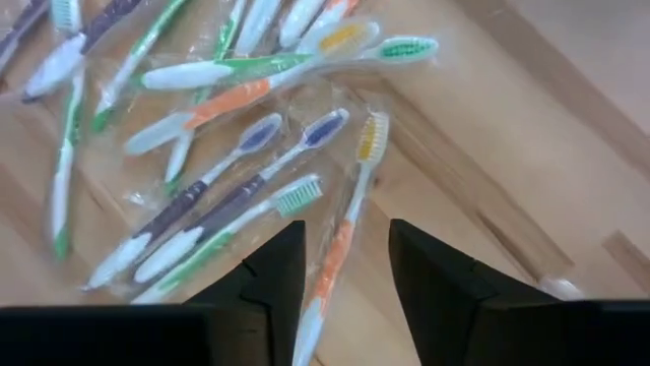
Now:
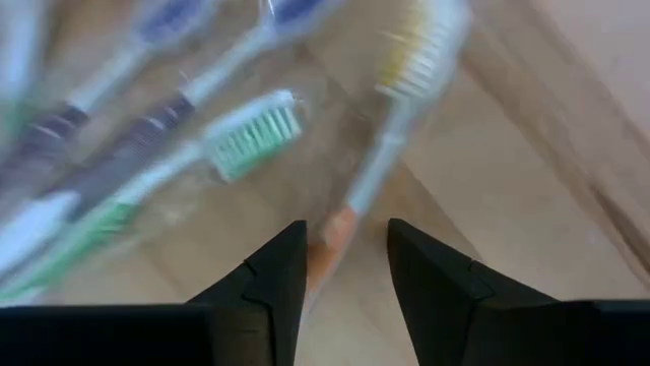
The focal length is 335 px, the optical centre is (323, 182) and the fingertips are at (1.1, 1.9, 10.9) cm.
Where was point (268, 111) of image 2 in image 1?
[305, 184]
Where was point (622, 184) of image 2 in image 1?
[492, 211]
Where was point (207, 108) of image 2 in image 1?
[273, 182]
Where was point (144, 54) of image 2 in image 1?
[241, 157]
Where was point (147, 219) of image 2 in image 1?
[239, 241]
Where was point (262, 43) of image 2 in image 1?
[301, 151]
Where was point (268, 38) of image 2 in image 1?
[304, 148]
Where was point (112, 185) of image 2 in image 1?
[222, 223]
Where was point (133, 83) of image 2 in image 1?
[235, 171]
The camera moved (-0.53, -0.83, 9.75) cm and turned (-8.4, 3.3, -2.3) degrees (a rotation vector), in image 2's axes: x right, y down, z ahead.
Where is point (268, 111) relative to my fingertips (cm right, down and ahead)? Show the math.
In image 1: (305, 184)
Lens distortion: small
Corrected for the turn = (305, 184) rotated by (8.4, -3.3, 2.3) degrees = (286, 133)
Parallax in y = 133 - 111 = 22 px
Pixels from centre = 133 - 182 = -49 px
Depth = (focal length * move down - pixels from centre * move ahead) / parallax = (335 * (-0.83) - (-49) * 9.75) / 22 = (-278.05 - (-477.75)) / 22 = 199.7 / 22 = 9.1 cm
Right of the camera = (x - centre x) * depth / focal length = (268 - 323) * 9.1 / 335 = -1.5 cm
Down from the camera = (y - centre y) * depth / focal length = (111 - 182) * 9.1 / 335 = -1.9 cm
Offset = (right, down, depth) - fingertips = (-1.5, -1.9, 9.1) - (1.1, 1.9, 10.9) = (-2.6, -3.8, -1.8) cm
Would closing now pinch that exact spot? no
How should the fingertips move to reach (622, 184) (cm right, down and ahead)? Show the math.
In image 1: (492, 211)
Lens distortion: small
Corrected for the turn = (492, 211) rotated by (8.4, -3.3, 2.3) degrees = (468, 168)
Parallax in x = 468 - 622 = -154 px
Pixels from centre = 468 - 323 = 145 px
Depth = (focal length * move right - pixels from centre * move ahead) / parallax = (335 * (-0.53) - 145 * 9.75) / (-154) = (-177.55 - 1413.75) / (-154) = -1591.3 / (-154) = 10.3 cm
Right of the camera = (x - centre x) * depth / focal length = (622 - 323) * 10.3 / 335 = 9.2 cm
Down from the camera = (y - centre y) * depth / focal length = (184 - 182) * 10.3 / 335 = 0.1 cm
Offset = (right, down, depth) - fingertips = (9.2, 0.1, 10.3) - (1.1, 1.9, 10.9) = (8.1, -1.8, -0.6) cm
Would closing now pinch that exact spot? no
